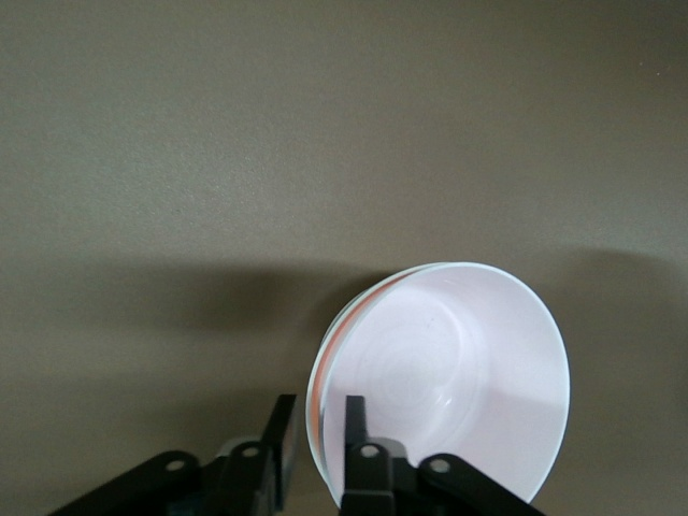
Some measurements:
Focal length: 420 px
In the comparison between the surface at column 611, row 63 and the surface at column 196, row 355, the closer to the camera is the surface at column 196, row 355.
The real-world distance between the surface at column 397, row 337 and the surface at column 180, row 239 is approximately 12 cm.
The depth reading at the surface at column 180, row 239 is 19 cm.
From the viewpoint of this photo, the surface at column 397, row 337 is 21 cm away.
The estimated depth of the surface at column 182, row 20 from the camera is 19 cm.
